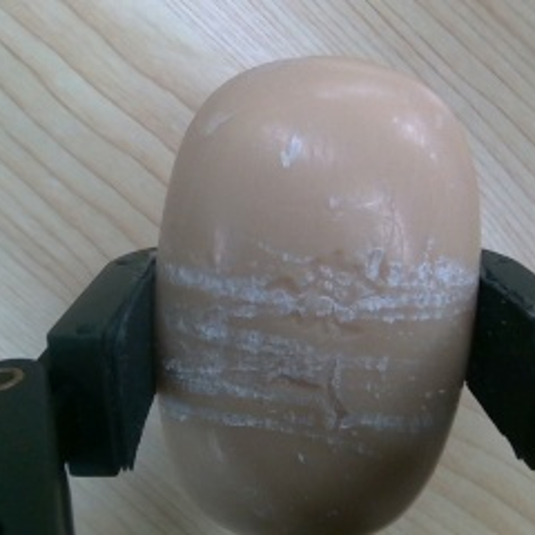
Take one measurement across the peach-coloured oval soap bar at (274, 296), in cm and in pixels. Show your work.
Actual span ≈ 5.4 cm
Edges: (157, 296), (473, 296)
Apparent span = 473 − 157 = 316 px
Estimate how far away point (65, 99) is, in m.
0.138
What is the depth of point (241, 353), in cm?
7.8
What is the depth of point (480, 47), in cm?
14.1
